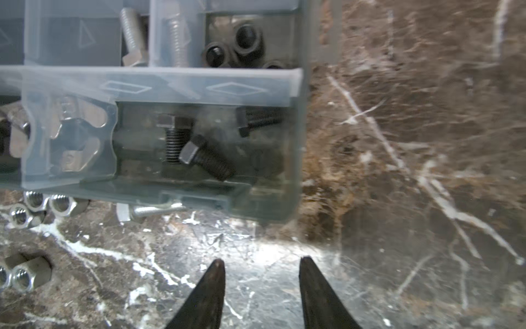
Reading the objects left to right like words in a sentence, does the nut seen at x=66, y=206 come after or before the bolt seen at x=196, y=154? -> Before
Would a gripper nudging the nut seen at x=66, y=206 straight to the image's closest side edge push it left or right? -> Left
